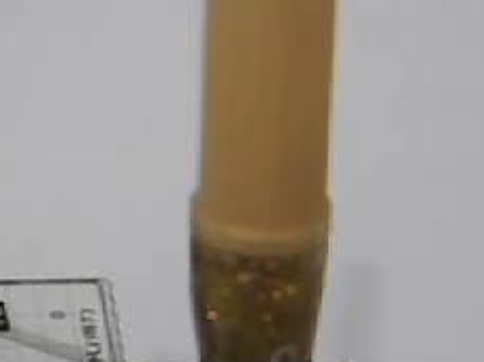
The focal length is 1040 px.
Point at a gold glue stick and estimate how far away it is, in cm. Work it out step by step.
Pixel: (265, 156)
Opposite edges: (196, 305), (319, 309)
Span in the image = √((319 - 196)² + (309 - 305)²) = 123 px
True span ≈ 1.2 cm
Depth = focal length × true span / span in the image = 1040 × 1.2 / 123 = 10.1 cm
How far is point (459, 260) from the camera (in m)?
0.344
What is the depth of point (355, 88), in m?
0.411
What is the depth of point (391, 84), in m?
0.412
